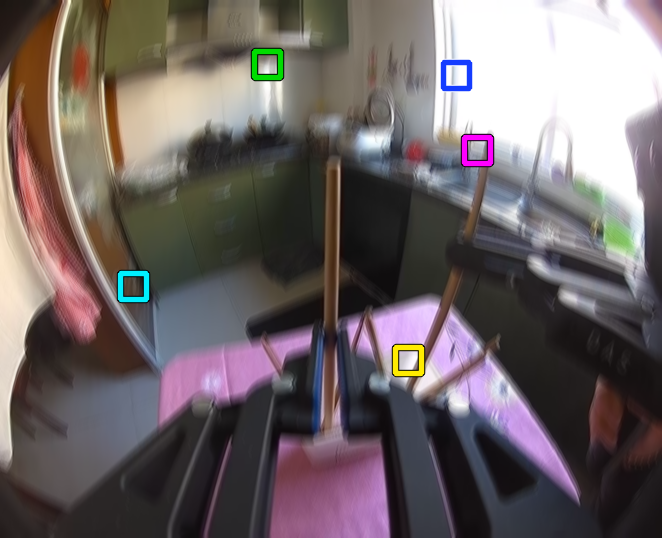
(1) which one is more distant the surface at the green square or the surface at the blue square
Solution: the surface at the green square
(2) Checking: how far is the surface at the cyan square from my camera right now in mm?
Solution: 1133 mm
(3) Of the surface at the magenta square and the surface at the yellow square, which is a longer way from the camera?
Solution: the surface at the magenta square
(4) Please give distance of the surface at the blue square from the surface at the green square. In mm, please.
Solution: 1423 mm
